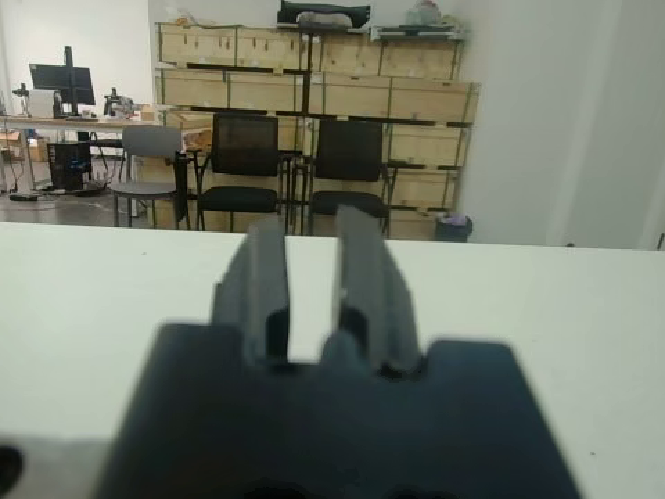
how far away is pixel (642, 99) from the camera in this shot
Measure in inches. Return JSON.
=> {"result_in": 77.3}
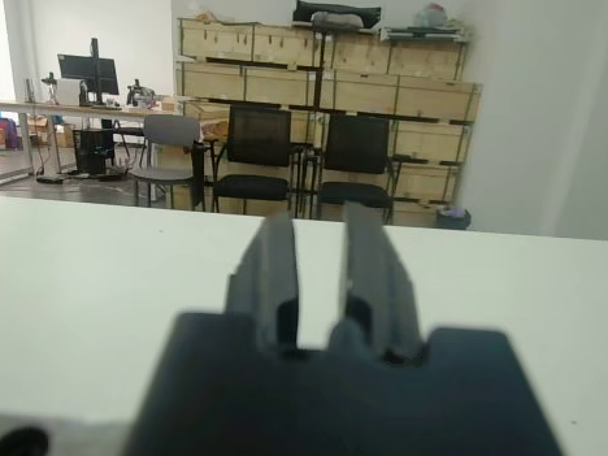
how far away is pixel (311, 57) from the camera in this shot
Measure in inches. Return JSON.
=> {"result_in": 99.3}
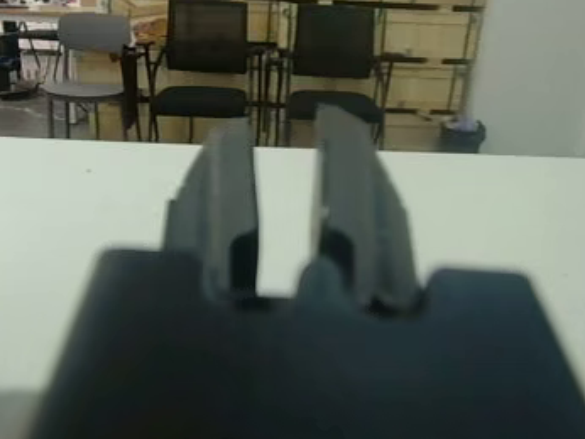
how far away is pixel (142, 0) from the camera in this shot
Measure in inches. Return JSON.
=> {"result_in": 99.7}
